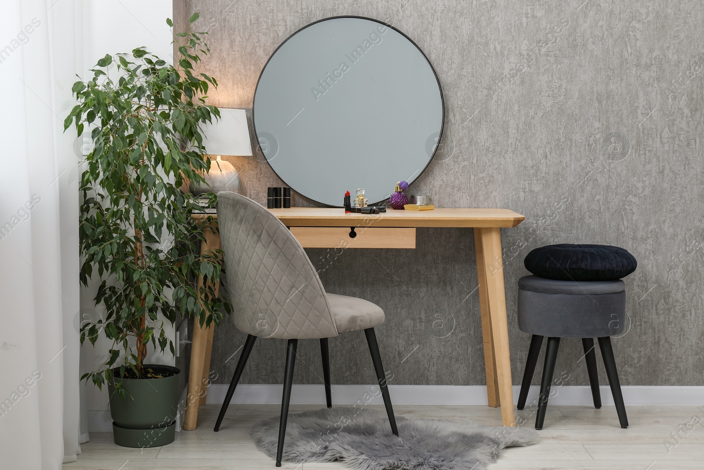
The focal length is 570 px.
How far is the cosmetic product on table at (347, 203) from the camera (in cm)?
226.4
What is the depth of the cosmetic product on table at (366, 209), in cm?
219.5
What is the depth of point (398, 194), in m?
2.404
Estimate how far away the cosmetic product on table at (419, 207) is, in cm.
238.1
